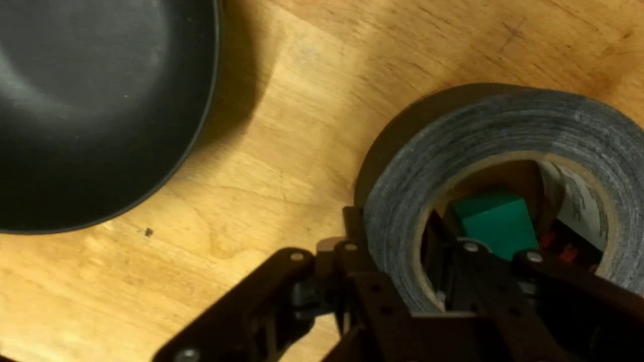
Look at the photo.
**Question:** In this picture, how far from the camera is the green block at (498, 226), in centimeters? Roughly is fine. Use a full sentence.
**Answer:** The camera sees the green block at (498, 226) at a depth of 18 centimeters.

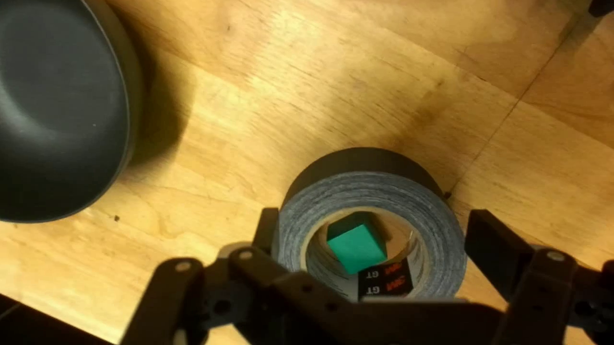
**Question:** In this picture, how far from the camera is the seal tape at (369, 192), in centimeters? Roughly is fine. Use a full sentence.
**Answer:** The camera sees the seal tape at (369, 192) at a depth of 21 centimeters.

